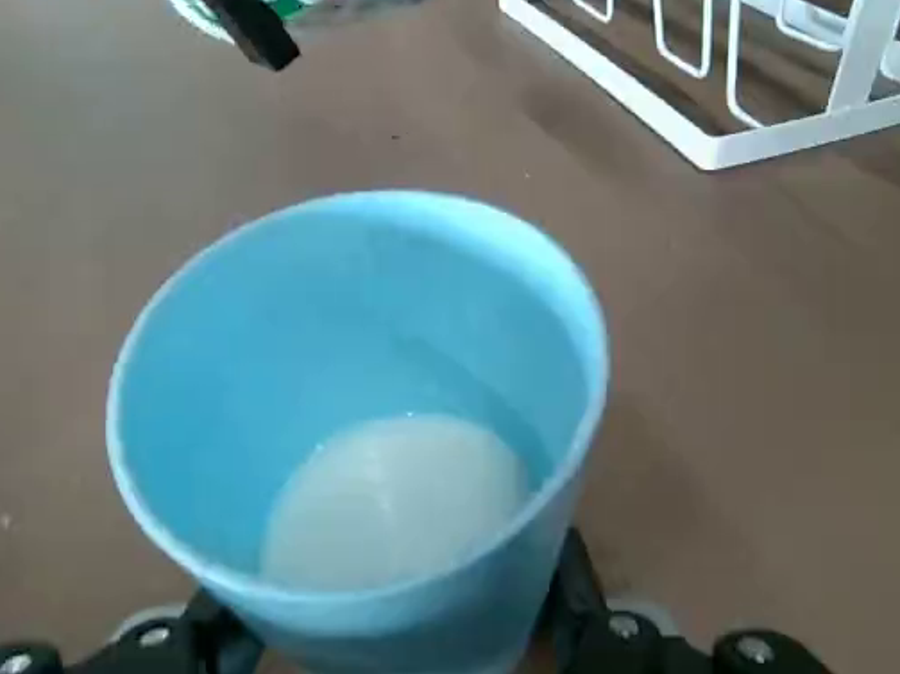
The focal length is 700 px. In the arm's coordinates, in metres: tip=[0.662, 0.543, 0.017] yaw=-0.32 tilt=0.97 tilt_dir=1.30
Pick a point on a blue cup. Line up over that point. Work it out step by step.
Blue cup: pixel (360, 342)
Going straight down, the gripper lands at: (413, 551)
Offset right in the image: about -0.008 m
Offset up in the image: about 0.026 m
Image right, in the arm's axes = (cos(yaw), sin(yaw)) = (cos(-0.32), sin(-0.32)) = (0.949, -0.315)
Image up, in the arm's axes = (-sin(yaw), cos(yaw)) = (0.315, 0.949)
Move = offset right * image right + offset up * image up = -0.008 * (0.949, -0.315) + 0.026 * (0.315, 0.949) = (0.001, 0.027) m
Target = tip + move = (0.662, 0.543) + (0.001, 0.027) = (0.663, 0.570) m
Distance to move = sqrt(0.001^2 + 0.027^2) = 0.027 m
Lined up before moving (within 0.02 m)? 0.027 >= 0.02, so no
